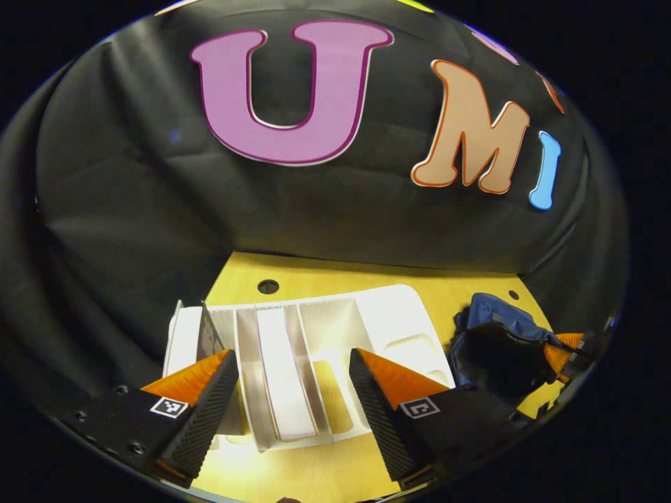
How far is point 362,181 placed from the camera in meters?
0.382

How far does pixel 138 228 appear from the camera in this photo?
1.119 ft

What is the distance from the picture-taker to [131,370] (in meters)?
0.312

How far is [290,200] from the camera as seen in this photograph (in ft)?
1.360

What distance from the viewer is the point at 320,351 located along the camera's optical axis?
0.370 meters

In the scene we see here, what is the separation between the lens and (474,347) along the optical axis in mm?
384

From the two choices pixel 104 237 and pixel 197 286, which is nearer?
pixel 104 237

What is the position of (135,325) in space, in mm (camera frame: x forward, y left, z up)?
(370, 500, -221)

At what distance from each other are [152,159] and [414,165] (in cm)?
49.7

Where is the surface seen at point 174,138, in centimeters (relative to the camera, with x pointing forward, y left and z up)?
(27.9, 28.0, 24.1)

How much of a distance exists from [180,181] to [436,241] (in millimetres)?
604

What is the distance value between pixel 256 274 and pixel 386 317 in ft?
1.188

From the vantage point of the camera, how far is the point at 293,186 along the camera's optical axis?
38.8 centimetres

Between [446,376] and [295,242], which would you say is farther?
[295,242]

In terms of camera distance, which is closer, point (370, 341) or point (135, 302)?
point (370, 341)

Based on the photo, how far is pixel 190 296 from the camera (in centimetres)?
49.2

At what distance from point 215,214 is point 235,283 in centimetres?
19.4

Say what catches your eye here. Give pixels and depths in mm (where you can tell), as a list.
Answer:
- pale book (284, 370)
- schoolbag (499, 350)
- white bookshelf (388, 314): 298 mm
